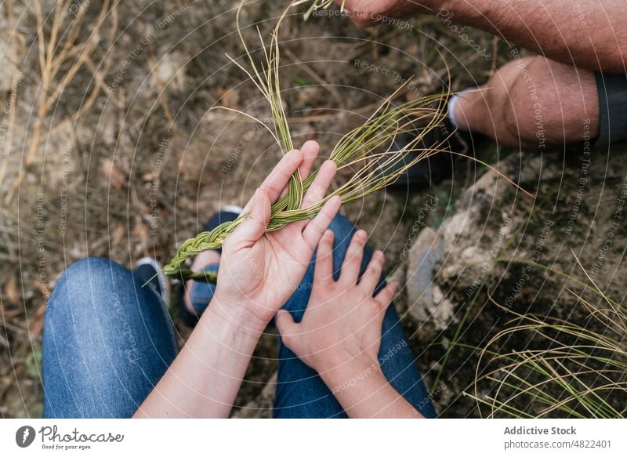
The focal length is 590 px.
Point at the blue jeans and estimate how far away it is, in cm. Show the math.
Location: (143, 345)
Endpoints: (45, 342), (412, 357)
Apparent size = √((412 − 45)² + (357 − 342)²) = 367 px
True size ≈ 39.0 cm
Depth = focal length × true size / apparent size = 590 × 39.0 / 367 = 62.7 cm
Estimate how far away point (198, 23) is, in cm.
80.2
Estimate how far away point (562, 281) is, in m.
0.63
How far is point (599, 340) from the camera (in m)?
0.60
